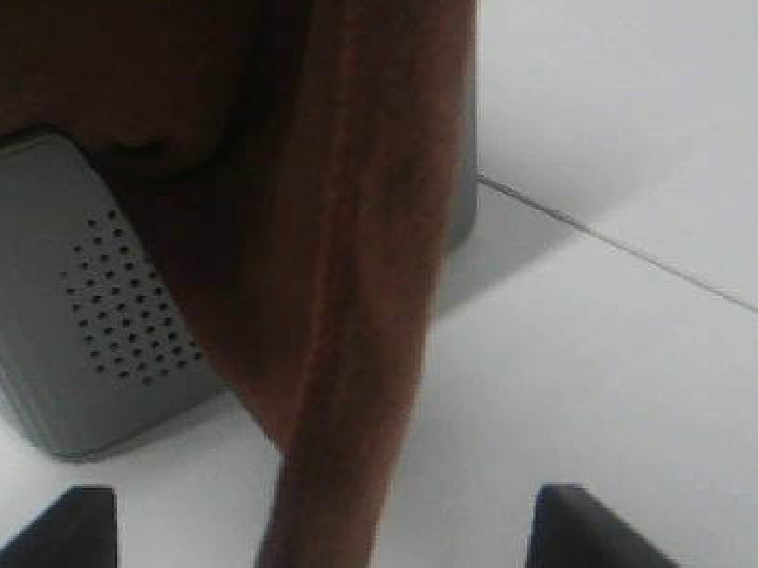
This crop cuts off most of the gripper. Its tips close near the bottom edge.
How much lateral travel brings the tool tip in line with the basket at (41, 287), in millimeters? 109mm left.
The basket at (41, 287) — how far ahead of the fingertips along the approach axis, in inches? 10.4in.
